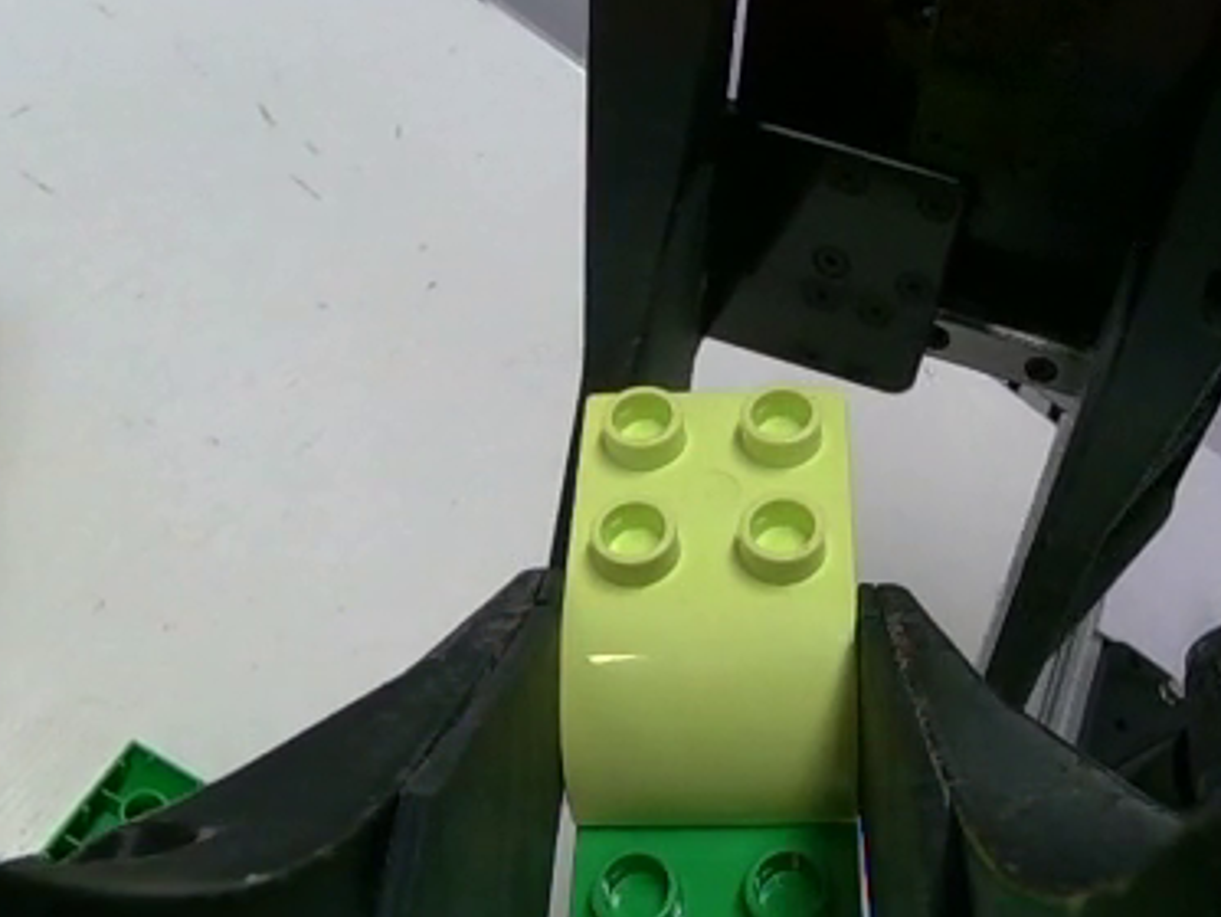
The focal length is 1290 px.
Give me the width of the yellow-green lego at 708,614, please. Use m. 0.031
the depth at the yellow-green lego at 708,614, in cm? 13.7
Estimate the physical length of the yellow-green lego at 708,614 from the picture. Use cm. 5.0
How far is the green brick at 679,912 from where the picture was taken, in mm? 132
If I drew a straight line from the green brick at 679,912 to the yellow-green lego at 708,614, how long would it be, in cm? 3.1
